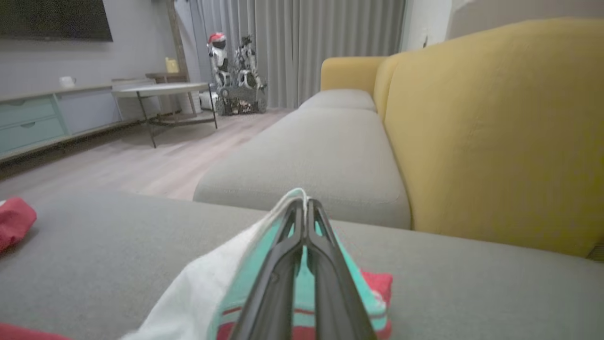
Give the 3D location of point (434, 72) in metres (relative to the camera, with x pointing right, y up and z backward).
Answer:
(0.310, 0.273, -0.535)

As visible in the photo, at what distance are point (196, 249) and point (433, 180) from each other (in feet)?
1.461

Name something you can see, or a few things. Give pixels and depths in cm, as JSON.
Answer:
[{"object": "low table", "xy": [160, 89], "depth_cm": 181.1}]

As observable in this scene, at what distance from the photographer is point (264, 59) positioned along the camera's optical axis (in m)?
3.462

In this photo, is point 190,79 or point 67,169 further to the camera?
point 190,79

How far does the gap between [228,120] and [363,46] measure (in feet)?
6.811

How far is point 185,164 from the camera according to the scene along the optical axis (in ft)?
5.312

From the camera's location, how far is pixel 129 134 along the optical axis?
2.350 meters

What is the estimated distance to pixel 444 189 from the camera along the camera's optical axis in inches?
17.16

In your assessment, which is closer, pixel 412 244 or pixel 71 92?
pixel 412 244

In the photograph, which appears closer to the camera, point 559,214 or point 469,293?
point 469,293

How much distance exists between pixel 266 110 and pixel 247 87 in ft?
1.370

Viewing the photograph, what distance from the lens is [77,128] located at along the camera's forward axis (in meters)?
1.831

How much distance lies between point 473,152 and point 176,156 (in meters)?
1.871

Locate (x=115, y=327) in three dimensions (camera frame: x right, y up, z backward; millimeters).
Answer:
(-181, -134, -217)

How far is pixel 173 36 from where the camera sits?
2.901 meters

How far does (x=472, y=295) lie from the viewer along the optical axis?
0.249m

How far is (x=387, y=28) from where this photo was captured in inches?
117.39
